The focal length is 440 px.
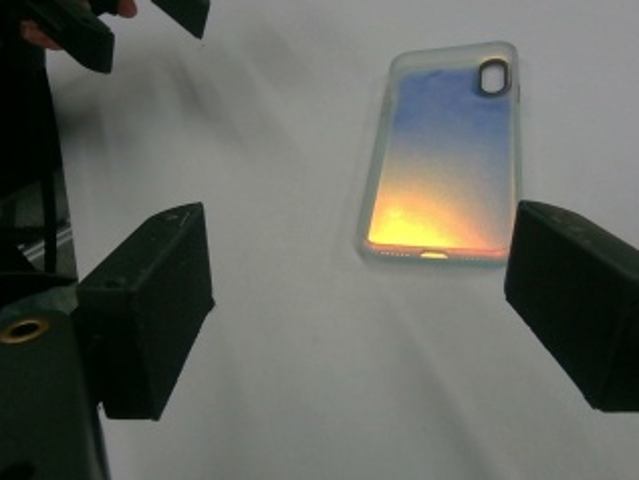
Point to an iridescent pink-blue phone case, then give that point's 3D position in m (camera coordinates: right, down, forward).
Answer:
(446, 162), at (0.066, -0.041, 0.228)

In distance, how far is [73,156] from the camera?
0.32m

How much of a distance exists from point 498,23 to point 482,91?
0.07m

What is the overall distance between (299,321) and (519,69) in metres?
0.19

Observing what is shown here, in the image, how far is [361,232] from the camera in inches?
8.55

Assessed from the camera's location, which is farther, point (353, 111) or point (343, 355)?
point (353, 111)

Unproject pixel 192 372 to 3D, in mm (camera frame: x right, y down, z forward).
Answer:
(-58, 60, 200)

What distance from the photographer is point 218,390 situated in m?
0.19

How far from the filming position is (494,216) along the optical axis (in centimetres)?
20.1

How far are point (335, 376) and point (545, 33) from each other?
0.24 m

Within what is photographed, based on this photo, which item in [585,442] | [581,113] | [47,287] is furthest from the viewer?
[47,287]

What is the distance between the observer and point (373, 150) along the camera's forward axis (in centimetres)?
24.7

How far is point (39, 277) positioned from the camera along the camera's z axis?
0.39 m

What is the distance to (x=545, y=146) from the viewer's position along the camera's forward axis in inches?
8.53

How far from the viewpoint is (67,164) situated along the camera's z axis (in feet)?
1.05

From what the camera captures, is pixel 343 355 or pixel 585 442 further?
pixel 343 355

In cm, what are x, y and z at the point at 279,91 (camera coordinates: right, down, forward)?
(-2.8, -10.2, 30.1)

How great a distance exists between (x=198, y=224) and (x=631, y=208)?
0.19 meters
